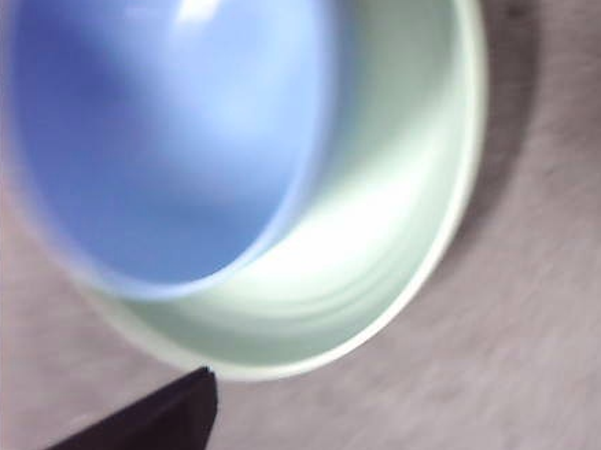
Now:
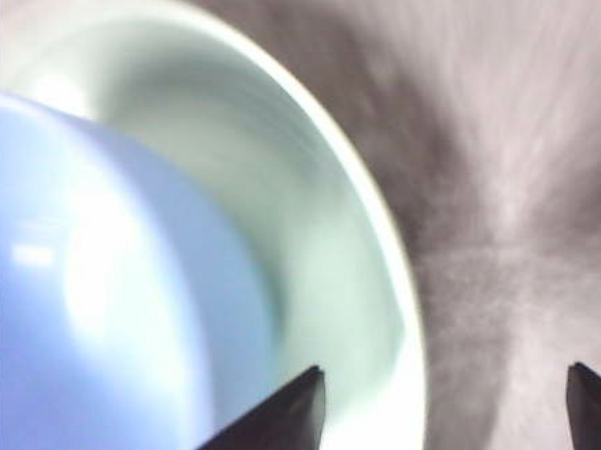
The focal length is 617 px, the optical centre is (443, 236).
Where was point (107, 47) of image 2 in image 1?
out of view
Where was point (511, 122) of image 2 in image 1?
out of view
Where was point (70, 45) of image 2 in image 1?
out of view
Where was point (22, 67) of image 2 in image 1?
out of view
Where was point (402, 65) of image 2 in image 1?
out of view
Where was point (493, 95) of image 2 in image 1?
out of view
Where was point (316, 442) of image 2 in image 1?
on the gripper
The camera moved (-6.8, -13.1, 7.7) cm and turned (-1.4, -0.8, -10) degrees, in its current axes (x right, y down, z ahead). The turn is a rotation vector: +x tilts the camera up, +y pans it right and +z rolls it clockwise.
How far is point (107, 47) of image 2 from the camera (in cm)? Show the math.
In image 1: out of view, so can't triangulate
Depth by eye ≈ 19.3 cm
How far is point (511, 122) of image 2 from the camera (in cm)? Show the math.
In image 1: out of view, so can't triangulate
Depth by eye ≈ 14.7 cm
